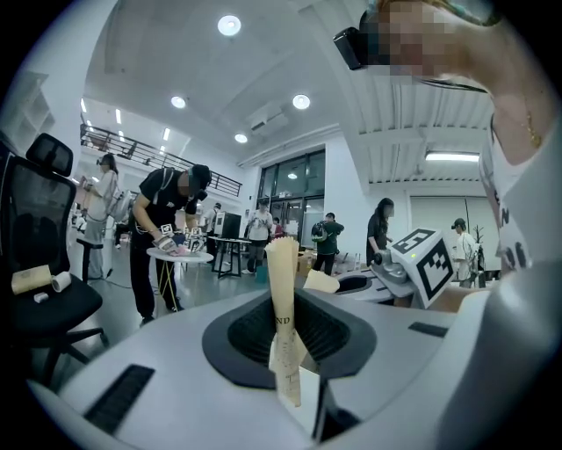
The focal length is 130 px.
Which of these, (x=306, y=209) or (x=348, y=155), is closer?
(x=348, y=155)

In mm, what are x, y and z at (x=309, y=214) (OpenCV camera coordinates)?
(951, -301, 4539)

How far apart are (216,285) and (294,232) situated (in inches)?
129.69

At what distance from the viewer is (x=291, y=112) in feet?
12.508

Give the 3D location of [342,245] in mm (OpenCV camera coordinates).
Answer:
(1639, 598, 3371)

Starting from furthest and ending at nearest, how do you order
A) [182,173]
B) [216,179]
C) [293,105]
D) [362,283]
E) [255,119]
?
[216,179], [255,119], [293,105], [182,173], [362,283]

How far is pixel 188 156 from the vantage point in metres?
4.679

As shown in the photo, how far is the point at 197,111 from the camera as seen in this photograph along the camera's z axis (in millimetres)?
3680

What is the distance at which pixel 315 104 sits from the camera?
3.325 m

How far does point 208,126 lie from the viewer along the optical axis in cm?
447.7

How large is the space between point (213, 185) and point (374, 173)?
5.987m

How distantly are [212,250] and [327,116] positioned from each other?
5425 mm

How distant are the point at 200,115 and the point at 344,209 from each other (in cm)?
637.3

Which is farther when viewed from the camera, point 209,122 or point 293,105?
point 209,122

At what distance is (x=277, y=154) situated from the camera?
532.6 cm

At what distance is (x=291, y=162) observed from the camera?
5432mm

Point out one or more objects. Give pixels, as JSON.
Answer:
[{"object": "wrapped toothbrush", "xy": [284, 299]}]

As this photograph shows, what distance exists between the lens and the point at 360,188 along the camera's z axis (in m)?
3.333
